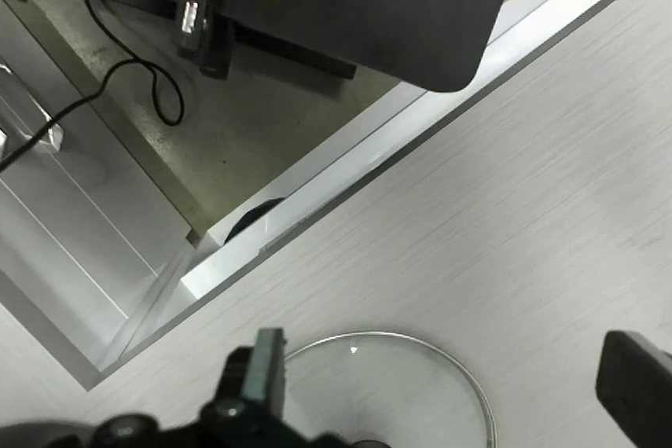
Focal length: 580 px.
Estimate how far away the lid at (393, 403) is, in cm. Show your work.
Actual size: about 10.6 cm
Endpoints: (376, 440), (422, 341)
Apparent size = sqrt((422 - 376)^2 + (440 - 341)^2) = 109 px
Distance from the camera = focal length * actual size / apparent size = 580 * 10.6 / 109 = 56.4 cm
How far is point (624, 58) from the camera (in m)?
0.46
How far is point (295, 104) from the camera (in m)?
1.36
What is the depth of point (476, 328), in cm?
52.0
